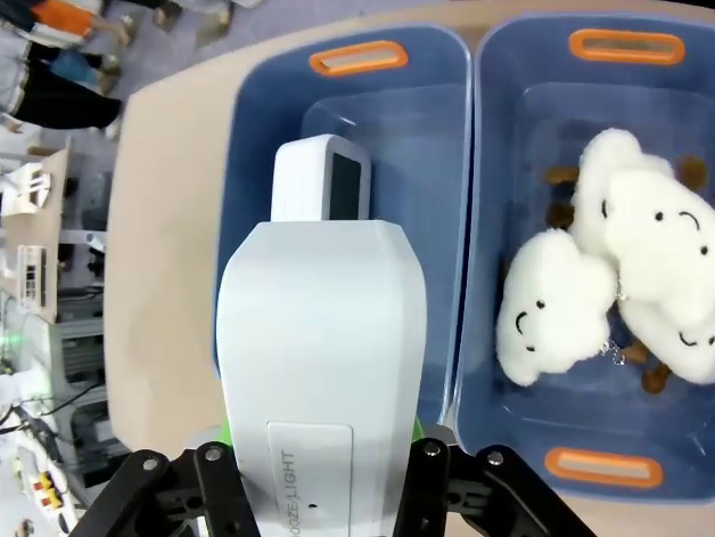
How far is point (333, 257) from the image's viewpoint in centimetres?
8.9

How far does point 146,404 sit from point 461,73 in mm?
592

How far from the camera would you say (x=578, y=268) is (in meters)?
0.213

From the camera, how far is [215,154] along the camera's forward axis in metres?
0.457

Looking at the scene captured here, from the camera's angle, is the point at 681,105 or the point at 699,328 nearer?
the point at 699,328

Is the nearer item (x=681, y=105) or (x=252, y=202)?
(x=681, y=105)

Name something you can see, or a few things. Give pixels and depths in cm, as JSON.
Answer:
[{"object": "basket", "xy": [397, 133], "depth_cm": 33.1}]

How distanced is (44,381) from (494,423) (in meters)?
1.619

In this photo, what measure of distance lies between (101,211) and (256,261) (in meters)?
2.026

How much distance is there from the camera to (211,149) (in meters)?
0.461

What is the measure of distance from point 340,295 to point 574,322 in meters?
0.186

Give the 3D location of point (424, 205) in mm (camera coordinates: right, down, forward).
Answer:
(53, -50, 321)

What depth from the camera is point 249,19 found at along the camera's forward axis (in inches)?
62.13

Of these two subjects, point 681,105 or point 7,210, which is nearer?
point 681,105

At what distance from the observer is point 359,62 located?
29.5 cm

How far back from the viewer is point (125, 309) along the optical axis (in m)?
0.564

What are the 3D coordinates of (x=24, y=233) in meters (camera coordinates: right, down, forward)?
(-1.418, -0.160, 1.350)

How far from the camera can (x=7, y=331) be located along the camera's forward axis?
1.578 metres
